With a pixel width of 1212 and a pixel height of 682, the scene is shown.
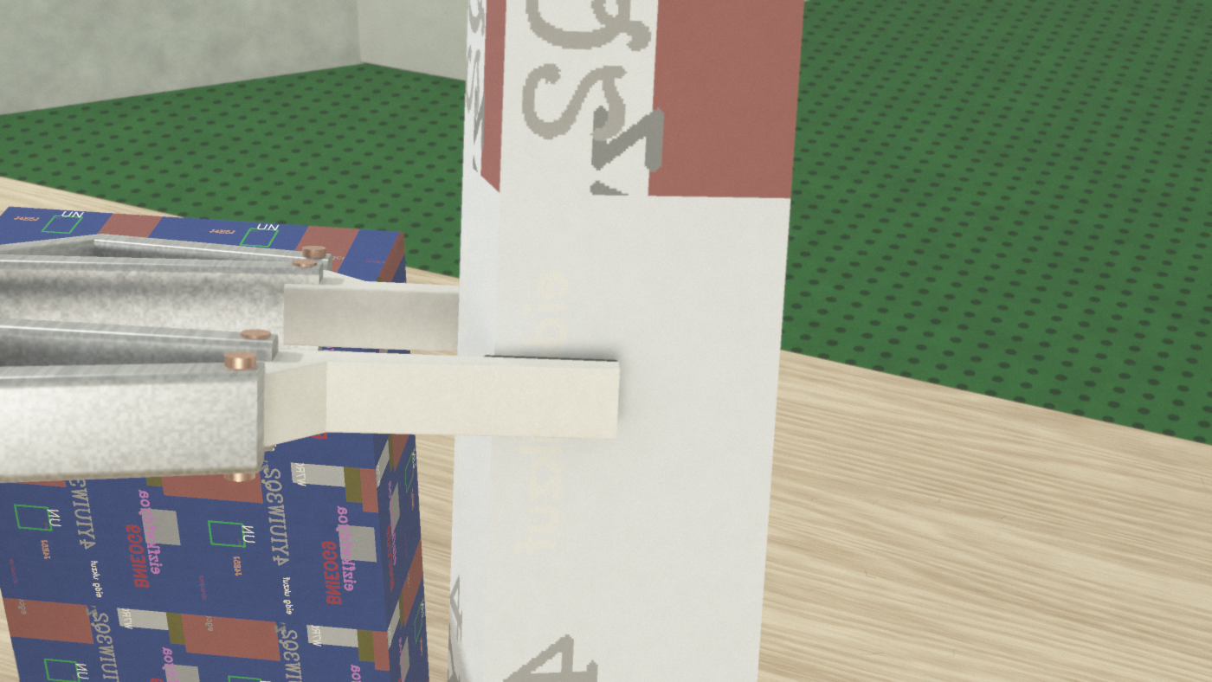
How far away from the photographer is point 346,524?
18.26 inches

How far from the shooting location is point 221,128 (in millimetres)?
2904

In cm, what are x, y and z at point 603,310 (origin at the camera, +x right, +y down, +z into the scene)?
(0.0, -0.5, 29.3)

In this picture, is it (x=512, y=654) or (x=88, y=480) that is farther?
(x=88, y=480)

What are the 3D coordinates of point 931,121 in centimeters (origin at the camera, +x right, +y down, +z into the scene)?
(50.8, -34.3, 293.8)

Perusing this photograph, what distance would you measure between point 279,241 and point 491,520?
0.183 m

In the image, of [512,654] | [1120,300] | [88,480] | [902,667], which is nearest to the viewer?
[512,654]

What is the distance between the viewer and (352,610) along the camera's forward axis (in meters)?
0.478

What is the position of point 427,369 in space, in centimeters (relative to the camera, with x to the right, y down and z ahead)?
(-2.7, 0.4, 28.3)

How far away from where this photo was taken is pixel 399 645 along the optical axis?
0.497 metres

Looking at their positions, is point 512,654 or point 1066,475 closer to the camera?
point 512,654

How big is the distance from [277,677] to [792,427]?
287 mm

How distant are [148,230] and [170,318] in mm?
135

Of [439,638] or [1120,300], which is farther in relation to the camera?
[1120,300]

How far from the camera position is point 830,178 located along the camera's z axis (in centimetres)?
276.2

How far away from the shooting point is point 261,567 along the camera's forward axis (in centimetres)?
47.4

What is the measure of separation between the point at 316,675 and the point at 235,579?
3.5 centimetres

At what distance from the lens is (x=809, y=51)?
3.182m

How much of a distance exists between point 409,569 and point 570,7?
25.2 cm

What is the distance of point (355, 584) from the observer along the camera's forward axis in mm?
473

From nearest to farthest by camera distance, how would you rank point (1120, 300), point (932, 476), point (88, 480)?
point (88, 480) < point (932, 476) < point (1120, 300)

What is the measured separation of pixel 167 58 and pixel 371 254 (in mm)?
2659

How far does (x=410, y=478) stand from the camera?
0.496 m
